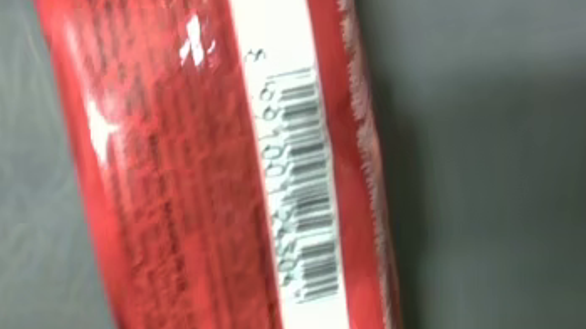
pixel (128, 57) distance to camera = 7.5 cm
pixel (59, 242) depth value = 8.7 cm
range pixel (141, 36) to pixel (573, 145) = 7.3 cm
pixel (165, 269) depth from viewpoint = 7.7 cm
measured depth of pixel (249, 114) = 7.7 cm
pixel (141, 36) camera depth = 7.5 cm
